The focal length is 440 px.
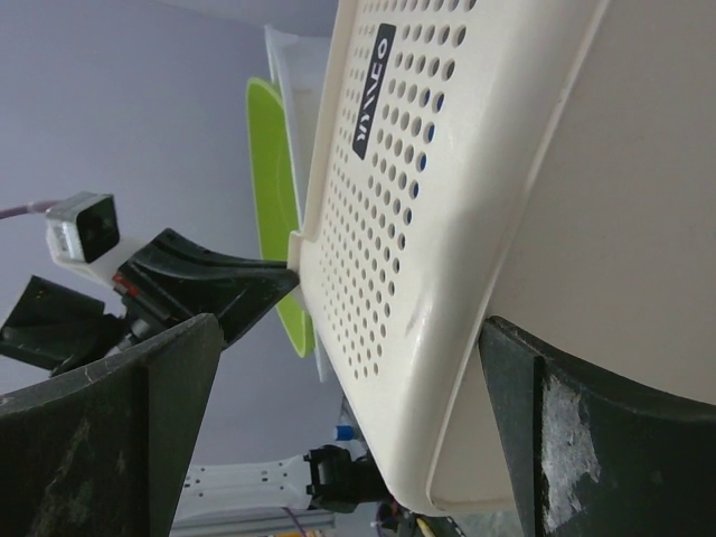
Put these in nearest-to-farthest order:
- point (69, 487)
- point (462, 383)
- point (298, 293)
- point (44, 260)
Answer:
point (69, 487) → point (462, 383) → point (298, 293) → point (44, 260)

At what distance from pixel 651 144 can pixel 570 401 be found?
89 mm

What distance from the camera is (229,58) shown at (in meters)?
0.835

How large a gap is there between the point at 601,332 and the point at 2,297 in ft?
2.884

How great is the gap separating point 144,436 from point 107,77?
0.865 meters

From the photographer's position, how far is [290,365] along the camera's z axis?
3.089ft

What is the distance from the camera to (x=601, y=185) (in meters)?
0.131

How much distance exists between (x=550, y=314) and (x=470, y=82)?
0.078 m

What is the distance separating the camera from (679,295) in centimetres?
15.8

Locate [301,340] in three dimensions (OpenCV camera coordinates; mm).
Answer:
(-92, 107, 625)

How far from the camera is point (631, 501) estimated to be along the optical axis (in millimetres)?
70

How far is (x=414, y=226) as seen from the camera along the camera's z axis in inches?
6.07

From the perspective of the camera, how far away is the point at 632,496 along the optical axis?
69 millimetres

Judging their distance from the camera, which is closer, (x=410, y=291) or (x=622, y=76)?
(x=622, y=76)

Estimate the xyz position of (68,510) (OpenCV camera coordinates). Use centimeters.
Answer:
(-4.9, 4.0, 7.2)

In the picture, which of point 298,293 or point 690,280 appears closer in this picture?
point 690,280

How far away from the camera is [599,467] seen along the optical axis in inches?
3.06
